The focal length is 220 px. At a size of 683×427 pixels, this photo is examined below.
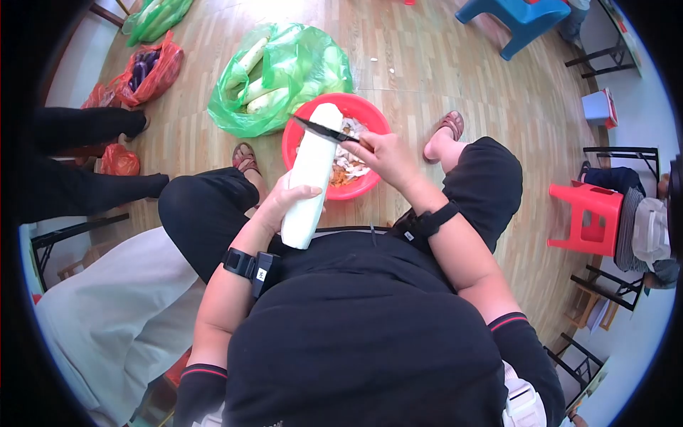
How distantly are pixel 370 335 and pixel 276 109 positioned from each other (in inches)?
20.54

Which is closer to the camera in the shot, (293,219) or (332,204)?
(293,219)

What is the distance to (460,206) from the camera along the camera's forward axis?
0.33 metres

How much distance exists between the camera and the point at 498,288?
0.818 feet

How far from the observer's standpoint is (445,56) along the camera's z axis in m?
0.69

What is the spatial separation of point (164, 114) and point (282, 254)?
0.89 meters

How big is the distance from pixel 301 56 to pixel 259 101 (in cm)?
19.6

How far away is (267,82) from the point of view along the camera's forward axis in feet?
1.74

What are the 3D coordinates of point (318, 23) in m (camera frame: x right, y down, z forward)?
(-0.140, -0.749, 0.636)

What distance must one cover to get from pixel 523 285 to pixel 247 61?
5.579ft

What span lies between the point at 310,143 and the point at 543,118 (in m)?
1.25

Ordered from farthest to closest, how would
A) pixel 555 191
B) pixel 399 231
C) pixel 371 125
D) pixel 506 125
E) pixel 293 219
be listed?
pixel 555 191 > pixel 506 125 > pixel 371 125 > pixel 399 231 > pixel 293 219

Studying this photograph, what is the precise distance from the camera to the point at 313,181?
340 millimetres

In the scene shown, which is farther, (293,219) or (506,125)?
(506,125)

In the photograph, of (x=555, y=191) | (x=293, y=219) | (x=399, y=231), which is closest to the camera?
(x=293, y=219)

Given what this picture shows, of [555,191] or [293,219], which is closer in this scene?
[293,219]

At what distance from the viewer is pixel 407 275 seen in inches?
10.42

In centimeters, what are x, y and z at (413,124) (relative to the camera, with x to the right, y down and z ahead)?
(21.6, -30.6, 73.0)

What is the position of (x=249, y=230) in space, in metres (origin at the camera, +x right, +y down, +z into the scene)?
(-0.157, 0.031, 0.307)

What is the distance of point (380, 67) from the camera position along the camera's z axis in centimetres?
68.4

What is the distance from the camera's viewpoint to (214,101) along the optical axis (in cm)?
46.7

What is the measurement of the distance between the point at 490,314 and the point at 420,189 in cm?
20.5

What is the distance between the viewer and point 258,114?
51.0cm
